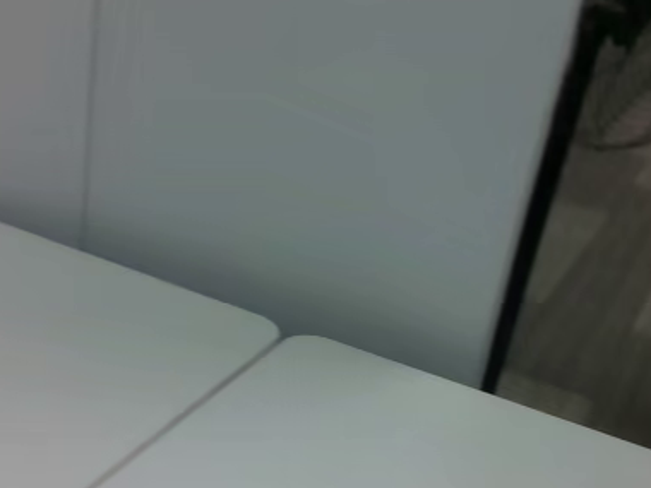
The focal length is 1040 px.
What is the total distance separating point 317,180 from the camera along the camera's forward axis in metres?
0.855

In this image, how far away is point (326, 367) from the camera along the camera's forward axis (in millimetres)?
804

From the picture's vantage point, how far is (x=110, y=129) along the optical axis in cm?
91.3

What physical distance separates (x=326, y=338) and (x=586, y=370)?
57.99 inches

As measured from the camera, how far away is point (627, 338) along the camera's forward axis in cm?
243.1

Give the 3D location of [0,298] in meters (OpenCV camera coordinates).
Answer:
(-0.262, 0.044, 0.830)

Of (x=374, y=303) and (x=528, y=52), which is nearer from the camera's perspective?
(x=528, y=52)

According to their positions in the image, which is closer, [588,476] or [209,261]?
[588,476]

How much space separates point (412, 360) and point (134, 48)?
0.351 metres

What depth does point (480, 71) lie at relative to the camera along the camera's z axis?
2.552 feet

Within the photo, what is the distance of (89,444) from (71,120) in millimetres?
365

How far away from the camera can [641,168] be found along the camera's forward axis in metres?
3.688

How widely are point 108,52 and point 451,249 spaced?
1.098ft

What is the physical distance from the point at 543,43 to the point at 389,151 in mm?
141

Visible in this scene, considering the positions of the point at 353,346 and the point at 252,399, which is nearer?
the point at 252,399

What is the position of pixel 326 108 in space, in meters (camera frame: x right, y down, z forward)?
(0.000, -0.107, 0.832)

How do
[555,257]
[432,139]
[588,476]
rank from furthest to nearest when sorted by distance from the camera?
[555,257] > [432,139] > [588,476]

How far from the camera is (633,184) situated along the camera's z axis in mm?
3528

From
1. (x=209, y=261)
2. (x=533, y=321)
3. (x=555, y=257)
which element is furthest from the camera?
(x=555, y=257)

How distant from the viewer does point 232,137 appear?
872 millimetres

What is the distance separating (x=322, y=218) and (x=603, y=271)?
204.6cm

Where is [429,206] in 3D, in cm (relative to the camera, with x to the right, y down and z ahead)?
(8.1, -2.9, 82.6)

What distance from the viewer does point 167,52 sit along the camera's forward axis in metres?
0.868
